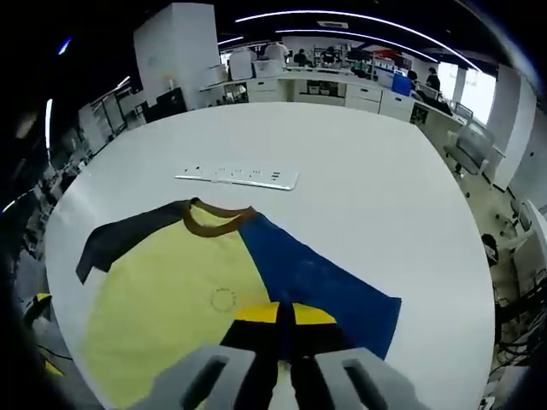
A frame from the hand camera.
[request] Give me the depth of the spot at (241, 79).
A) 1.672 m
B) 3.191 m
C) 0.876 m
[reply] A
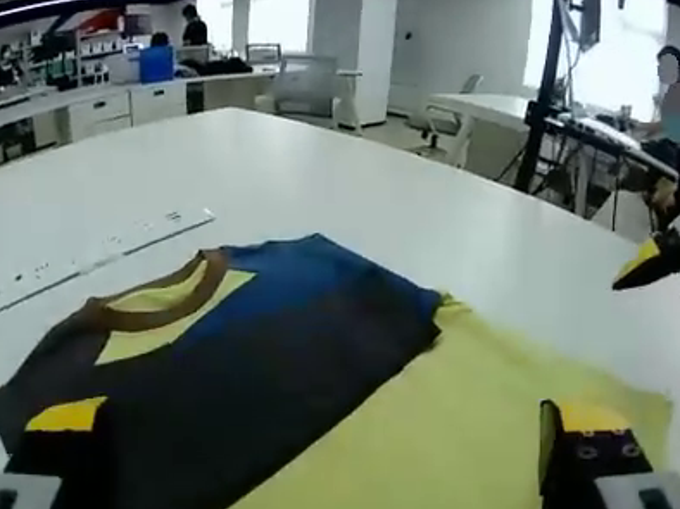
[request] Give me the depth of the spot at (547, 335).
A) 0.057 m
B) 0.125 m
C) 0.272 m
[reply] C
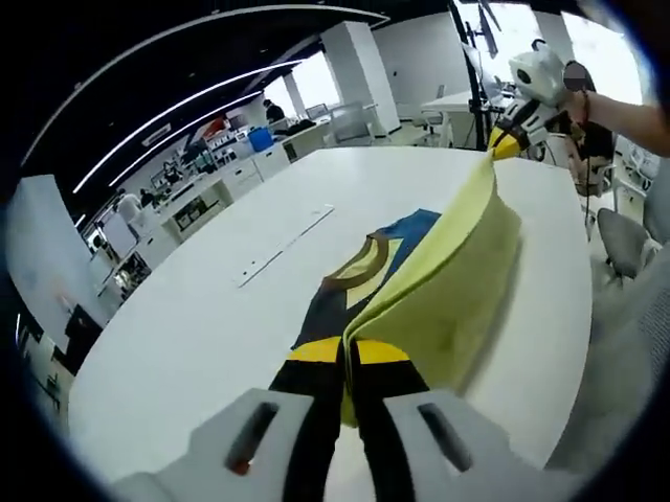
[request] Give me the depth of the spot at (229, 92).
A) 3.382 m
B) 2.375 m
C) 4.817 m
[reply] C
